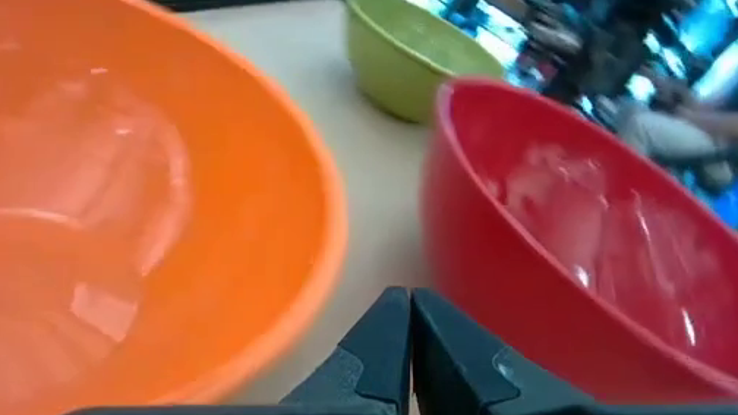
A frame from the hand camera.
<question>If you stood in front of the camera looking at it, would the red bowl @ (x=732, y=348) be on your right?</question>
<answer>no</answer>
<question>Would the round glossy orange plastic bowl @ (x=120, y=208) be on the left or right hand side of a person looking over the camera's shoulder?</question>
<answer>left</answer>
